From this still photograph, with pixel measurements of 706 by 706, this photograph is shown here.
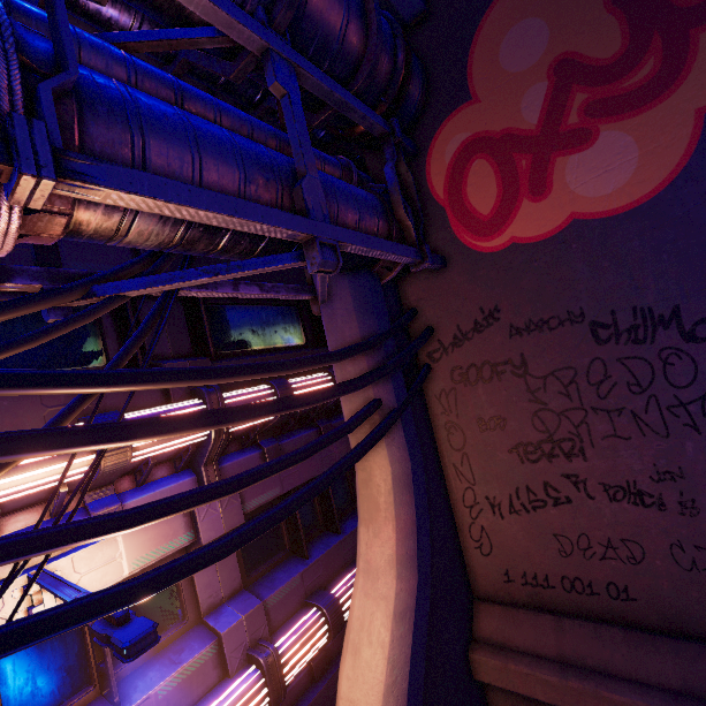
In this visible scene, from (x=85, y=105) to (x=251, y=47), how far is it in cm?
222

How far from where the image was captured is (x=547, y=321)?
5.86 m

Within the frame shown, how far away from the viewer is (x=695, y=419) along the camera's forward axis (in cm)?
491

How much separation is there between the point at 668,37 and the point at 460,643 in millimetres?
9491

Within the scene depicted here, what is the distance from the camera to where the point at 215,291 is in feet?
16.7

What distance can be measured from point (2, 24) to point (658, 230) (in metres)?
6.77

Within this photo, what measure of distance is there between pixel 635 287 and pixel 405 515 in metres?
4.70

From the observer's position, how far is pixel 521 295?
606 cm

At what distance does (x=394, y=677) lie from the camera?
15.8 ft

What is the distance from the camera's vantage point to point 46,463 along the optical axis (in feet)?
15.3

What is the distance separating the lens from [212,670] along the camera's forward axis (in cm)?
610

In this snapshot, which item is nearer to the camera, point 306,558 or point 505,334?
point 505,334

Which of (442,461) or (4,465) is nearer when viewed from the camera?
(4,465)

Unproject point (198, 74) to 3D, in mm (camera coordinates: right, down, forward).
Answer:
(-2358, -4258, 5686)

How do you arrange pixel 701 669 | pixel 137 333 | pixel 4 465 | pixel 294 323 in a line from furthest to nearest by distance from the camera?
pixel 294 323
pixel 701 669
pixel 137 333
pixel 4 465

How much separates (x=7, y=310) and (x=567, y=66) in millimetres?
7510

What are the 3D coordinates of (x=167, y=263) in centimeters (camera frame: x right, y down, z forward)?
(-210, -102, 420)

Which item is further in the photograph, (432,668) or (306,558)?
(306,558)

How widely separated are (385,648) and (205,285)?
18.1ft

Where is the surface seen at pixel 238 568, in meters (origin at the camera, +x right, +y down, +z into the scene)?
(-2.25, 4.25, 7.26)

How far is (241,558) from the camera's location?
7.47m

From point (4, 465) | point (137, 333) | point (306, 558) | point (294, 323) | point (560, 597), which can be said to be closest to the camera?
point (4, 465)

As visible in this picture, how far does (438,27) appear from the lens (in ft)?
21.2
